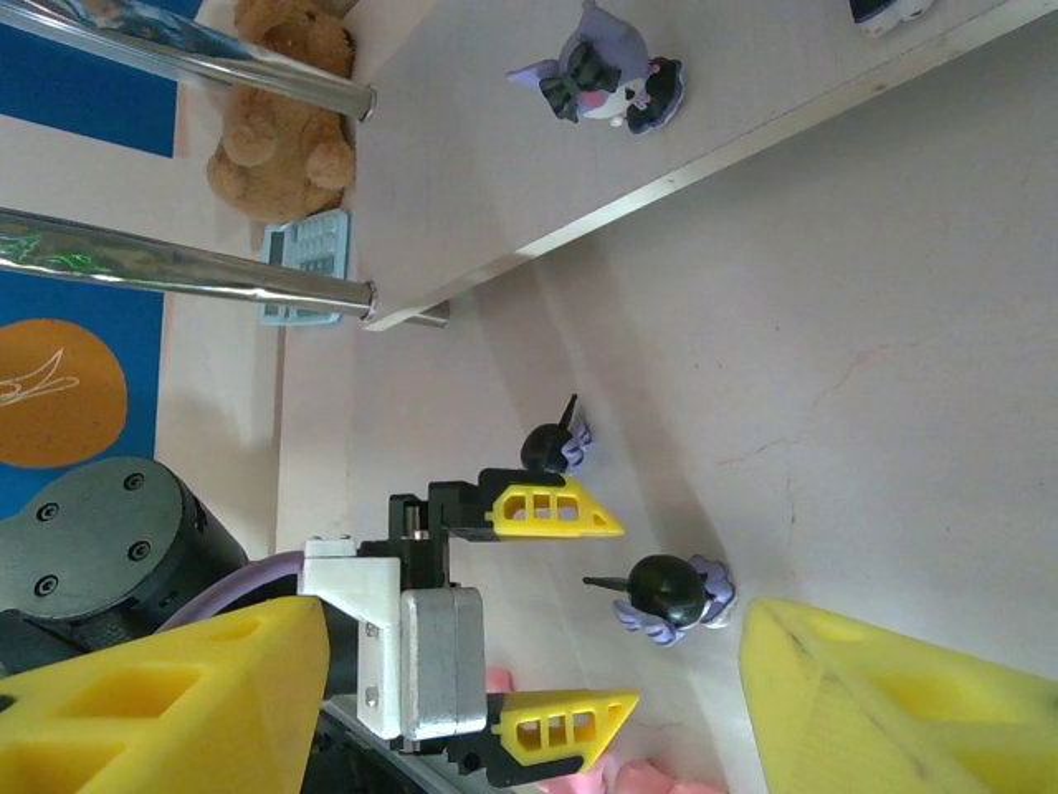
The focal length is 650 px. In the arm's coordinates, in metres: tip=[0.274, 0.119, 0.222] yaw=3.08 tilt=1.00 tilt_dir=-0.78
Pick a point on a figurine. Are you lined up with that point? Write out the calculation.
Figurine: at (604, 75)
Going straight down, the gripper lands at: (989, 540)
Offset right in the picture ≈ -0.080 m
Offset up in the picture ≈ 0.168 m
Picture right, in the arm's axes = (cos(yaw), sin(yaw)) = (cos(3.08), sin(3.08)) = (-0.998, 0.062)
Picture up, in the arm's axes = (-sin(yaw), cos(yaw)) = (-0.062, -0.998)
Move = offset right · picture right + offset up · picture up = -0.080 · (-0.998, 0.062) + 0.168 · (-0.062, -0.998) = (0.069, -0.173) m
New position = tip + move = (0.274, 0.119) + (0.069, -0.173) = (0.343, -0.054) m
Distance to move = √(0.069² + (-0.173)²) = 0.186 m
Lined up (within 0.02 m)? 0.186 ≥ 0.02, so no
